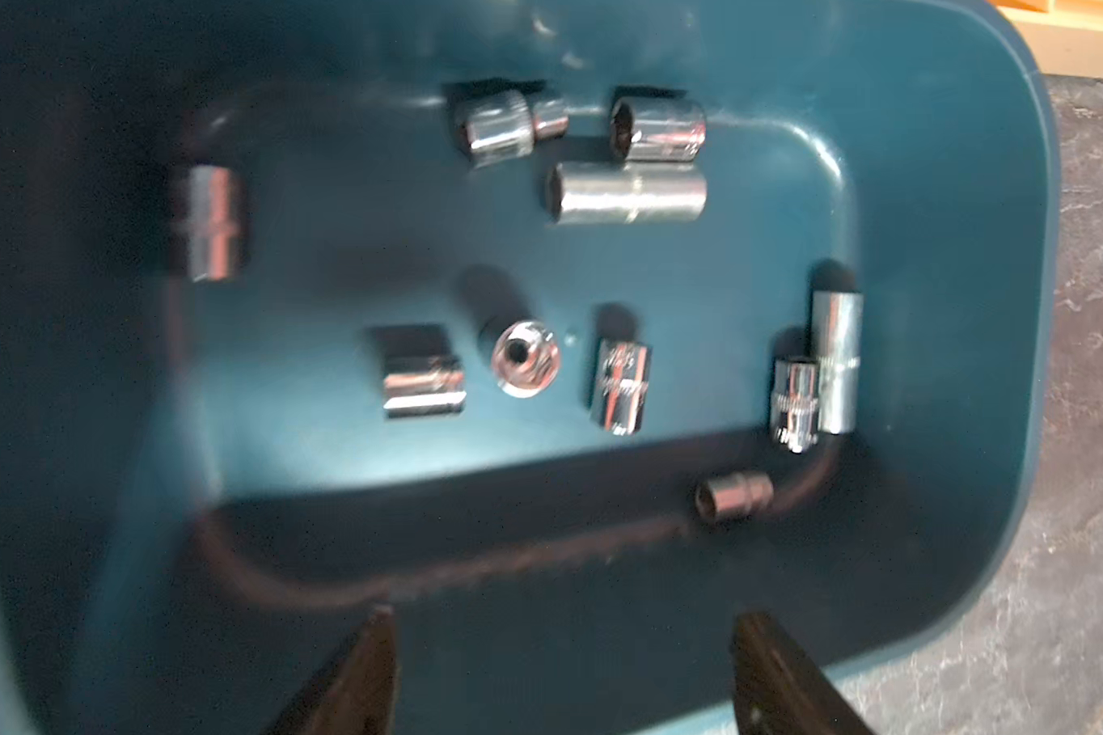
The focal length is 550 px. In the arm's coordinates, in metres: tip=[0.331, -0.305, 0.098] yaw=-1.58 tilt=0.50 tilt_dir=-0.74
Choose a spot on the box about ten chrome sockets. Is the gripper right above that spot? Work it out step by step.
Box about ten chrome sockets: pixel (630, 195)
Where the gripper would land: (475, 473)
Gap right in the picture ≈ 0.045 m
Gap up in the picture ≈ 0.080 m
Picture right, in the arm's axes = (cos(yaw), sin(yaw)) = (cos(-1.58), sin(-1.58)) = (-0.009, -1.000)
Picture up, in the arm's axes = (-sin(yaw), cos(yaw)) = (1.000, -0.009)
Move = gap right × picture right + gap up × picture up = 0.045 × (-0.009, -1.000) + 0.080 × (1.000, -0.009) = (0.080, -0.046) m
Target = tip + move = (0.331, -0.305) + (0.080, -0.046) = (0.411, -0.351) m
Length of the move = √(0.080² + (-0.046)²) = 0.092 m
Lined up (within 0.02 m)? 0.092 ≥ 0.02, so no
